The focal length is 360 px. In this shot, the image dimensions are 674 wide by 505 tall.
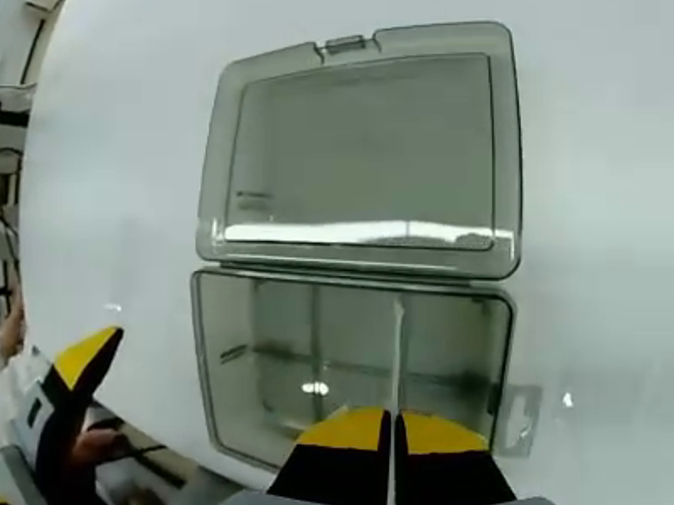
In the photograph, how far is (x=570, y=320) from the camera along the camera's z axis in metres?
0.15

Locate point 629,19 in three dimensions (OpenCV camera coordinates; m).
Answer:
(0.157, -0.135, 0.116)

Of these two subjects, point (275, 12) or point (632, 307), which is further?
point (275, 12)

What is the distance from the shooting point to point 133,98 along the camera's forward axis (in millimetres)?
282

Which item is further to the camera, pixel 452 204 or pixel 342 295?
pixel 342 295

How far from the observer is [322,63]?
16.8 cm

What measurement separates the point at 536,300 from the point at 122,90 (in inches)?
15.81

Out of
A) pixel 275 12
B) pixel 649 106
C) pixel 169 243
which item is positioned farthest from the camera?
pixel 169 243

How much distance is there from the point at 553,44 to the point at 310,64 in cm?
13.1

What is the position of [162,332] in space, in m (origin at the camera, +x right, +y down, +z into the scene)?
(-0.149, 0.066, 0.272)

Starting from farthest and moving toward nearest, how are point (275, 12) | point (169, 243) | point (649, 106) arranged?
point (169, 243), point (275, 12), point (649, 106)

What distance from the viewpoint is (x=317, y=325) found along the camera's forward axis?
20.5cm

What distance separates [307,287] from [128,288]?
0.647ft

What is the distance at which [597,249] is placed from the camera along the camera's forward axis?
5.49 inches

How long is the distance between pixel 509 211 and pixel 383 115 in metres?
0.07

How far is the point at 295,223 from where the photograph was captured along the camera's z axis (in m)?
0.18

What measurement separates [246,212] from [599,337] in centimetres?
19.6

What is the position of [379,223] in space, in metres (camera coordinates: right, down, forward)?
(0.019, -0.013, 0.159)

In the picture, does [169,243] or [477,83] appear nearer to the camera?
[477,83]

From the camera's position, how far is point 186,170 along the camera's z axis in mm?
247

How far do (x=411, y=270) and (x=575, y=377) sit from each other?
108 mm

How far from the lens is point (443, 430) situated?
0.312 ft

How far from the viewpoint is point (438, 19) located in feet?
0.54
